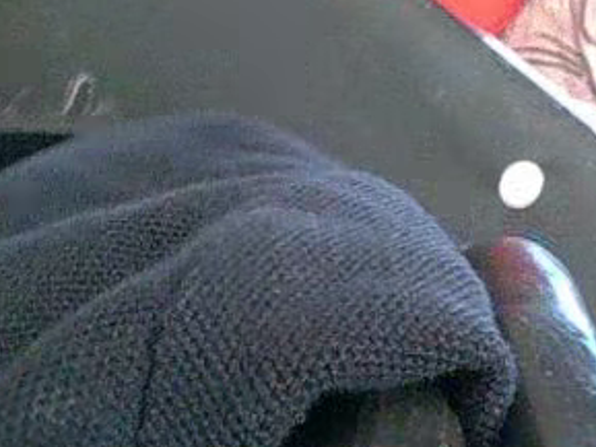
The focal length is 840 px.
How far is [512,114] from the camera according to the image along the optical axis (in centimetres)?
42.6

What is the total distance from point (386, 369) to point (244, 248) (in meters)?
0.014

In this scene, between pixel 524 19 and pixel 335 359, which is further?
pixel 524 19

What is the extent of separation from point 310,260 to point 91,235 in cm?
2.5

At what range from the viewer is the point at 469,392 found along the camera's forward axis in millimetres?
64

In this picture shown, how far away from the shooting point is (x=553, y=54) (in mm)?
871

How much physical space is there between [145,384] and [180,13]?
391 millimetres

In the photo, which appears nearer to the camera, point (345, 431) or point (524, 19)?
point (345, 431)

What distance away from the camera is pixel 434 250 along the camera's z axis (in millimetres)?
68

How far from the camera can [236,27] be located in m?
0.428

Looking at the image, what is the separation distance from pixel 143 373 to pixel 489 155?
38.4cm

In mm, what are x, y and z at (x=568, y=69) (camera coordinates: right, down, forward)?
(283, -162, 866)

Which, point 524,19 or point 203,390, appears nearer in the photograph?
point 203,390

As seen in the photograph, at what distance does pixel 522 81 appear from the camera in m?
0.432

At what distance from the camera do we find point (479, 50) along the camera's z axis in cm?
43.2

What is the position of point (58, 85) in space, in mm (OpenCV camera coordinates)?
(-125, -73, 437)

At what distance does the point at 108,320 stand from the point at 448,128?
1.240 feet

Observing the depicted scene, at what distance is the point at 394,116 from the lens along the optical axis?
1.398 ft

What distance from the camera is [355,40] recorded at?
1.406ft

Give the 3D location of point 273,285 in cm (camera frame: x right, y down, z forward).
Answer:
(-0.2, 0.4, 6.1)

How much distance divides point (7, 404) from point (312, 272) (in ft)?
0.081
